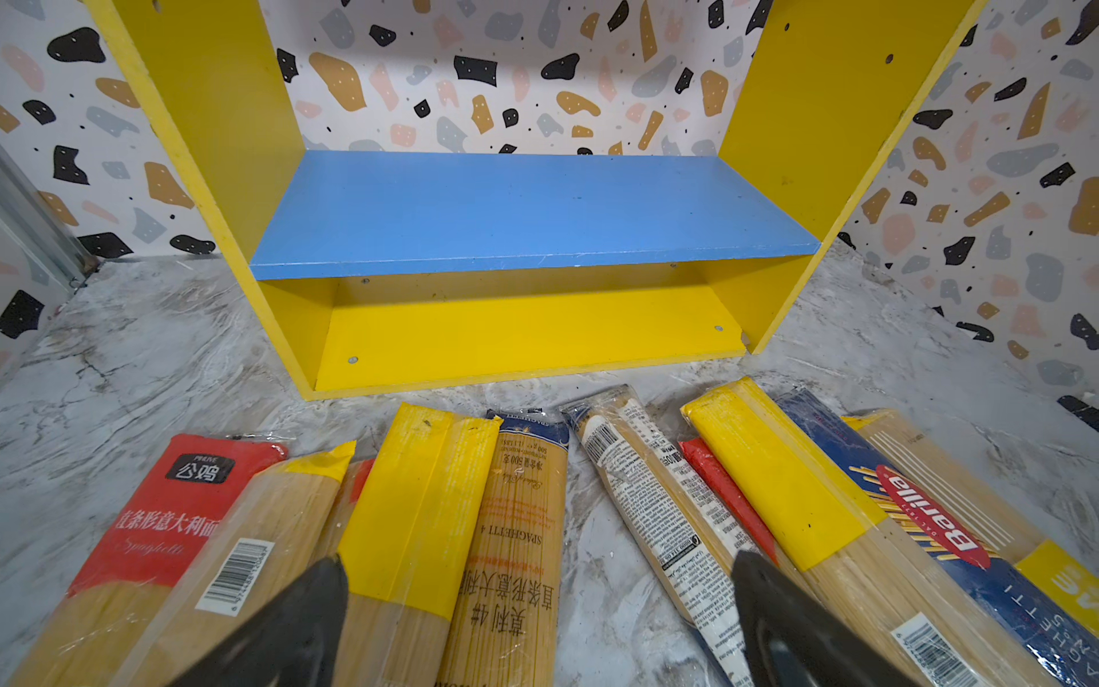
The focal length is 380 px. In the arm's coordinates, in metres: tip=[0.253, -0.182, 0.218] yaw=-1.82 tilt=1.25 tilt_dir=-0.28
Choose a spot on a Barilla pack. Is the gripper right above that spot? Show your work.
Barilla pack: at (979, 568)
Going straight down, the gripper lands: below the image
Gap right in the image ~ 0.343 m
Gap up in the image ~ 0.067 m
Image right, in the arm's axes = (cos(yaw), sin(yaw)) = (cos(-1.82), sin(-1.82)) = (-0.247, -0.969)
Image up, in the arm's axes = (-sin(yaw), cos(yaw)) = (0.969, -0.247)
Move = gap right * image right + gap up * image up = 0.343 * (-0.247, -0.969) + 0.067 * (0.969, -0.247) = (-0.020, -0.349) m
Goal = tip + move = (0.253, -0.182) + (-0.020, -0.349) = (0.233, -0.531) m
Distance to move = sqrt((-0.020)**2 + (-0.349)**2) = 0.350 m
Lined up (within 0.02 m)? 0.350 >= 0.02, so no
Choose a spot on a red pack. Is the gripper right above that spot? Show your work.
Red pack: at (700, 456)
Going straight down, the gripper lands: below the image
Gap right in the image ~ 0.165 m
Gap up in the image ~ 0.155 m
Image right, in the arm's axes = (cos(yaw), sin(yaw)) = (cos(-1.82), sin(-1.82)) = (-0.247, -0.969)
Image up, in the arm's axes = (-sin(yaw), cos(yaw)) = (0.969, -0.247)
Move = gap right * image right + gap up * image up = 0.165 * (-0.247, -0.969) + 0.155 * (0.969, -0.247) = (0.109, -0.198) m
Goal = tip + move = (0.253, -0.182) + (0.109, -0.198) = (0.362, -0.380) m
Distance to move = sqrt(0.109**2 + (-0.198)**2) = 0.226 m
Lined up (within 0.02 m)? 0.226 >= 0.02, so no
